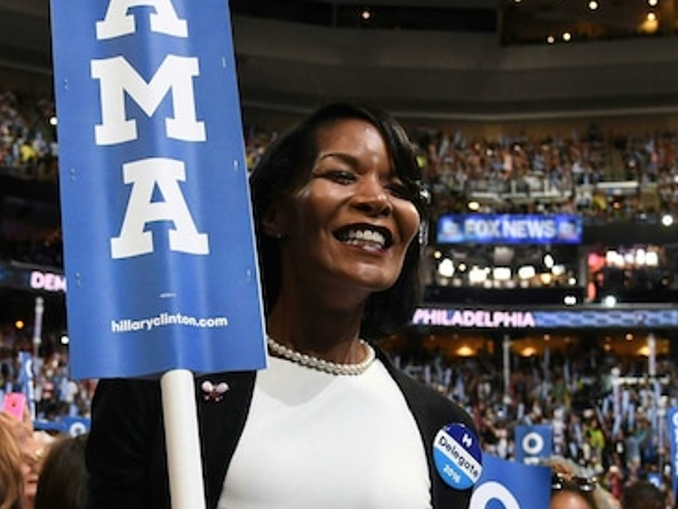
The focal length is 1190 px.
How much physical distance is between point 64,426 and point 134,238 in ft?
24.6

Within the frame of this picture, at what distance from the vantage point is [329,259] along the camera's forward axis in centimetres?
158

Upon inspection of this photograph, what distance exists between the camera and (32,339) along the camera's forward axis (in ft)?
94.2

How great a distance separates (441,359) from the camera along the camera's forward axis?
33.9 meters

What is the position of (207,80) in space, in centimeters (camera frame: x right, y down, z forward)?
(-15, -20, 137)

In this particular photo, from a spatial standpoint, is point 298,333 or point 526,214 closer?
point 298,333

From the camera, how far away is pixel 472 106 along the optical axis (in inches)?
1450

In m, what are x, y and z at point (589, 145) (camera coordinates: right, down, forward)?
(7.52, -3.23, 36.51)

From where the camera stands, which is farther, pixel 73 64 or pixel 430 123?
pixel 430 123

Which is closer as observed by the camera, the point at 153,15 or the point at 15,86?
the point at 153,15

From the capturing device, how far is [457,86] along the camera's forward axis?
120ft

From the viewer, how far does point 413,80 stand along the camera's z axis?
36.3 meters

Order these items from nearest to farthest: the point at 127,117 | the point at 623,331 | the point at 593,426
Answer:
1. the point at 127,117
2. the point at 593,426
3. the point at 623,331

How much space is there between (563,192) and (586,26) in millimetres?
6086

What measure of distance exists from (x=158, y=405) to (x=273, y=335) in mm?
248

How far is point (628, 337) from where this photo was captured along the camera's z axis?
113 ft

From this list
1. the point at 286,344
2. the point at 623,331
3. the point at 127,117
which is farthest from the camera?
the point at 623,331

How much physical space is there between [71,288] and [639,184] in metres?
34.7

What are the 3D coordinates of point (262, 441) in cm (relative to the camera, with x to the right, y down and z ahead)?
(-9, 22, 142)

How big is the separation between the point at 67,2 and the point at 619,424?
2661cm

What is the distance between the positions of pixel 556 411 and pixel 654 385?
2.49 metres

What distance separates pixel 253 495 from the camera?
139 centimetres

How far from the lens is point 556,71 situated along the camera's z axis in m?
36.3
